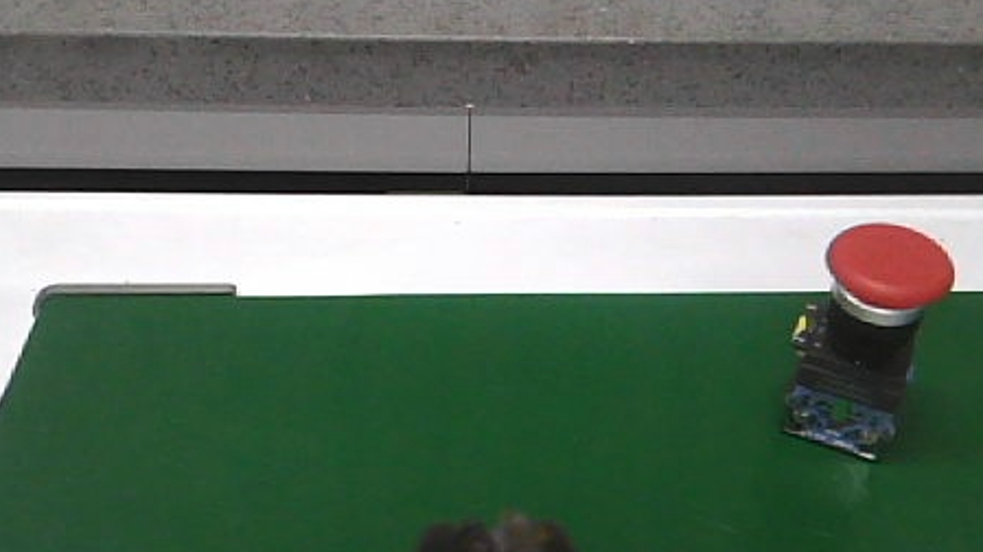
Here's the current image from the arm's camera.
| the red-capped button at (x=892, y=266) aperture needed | 4 cm |
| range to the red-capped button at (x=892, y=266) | 35 cm |
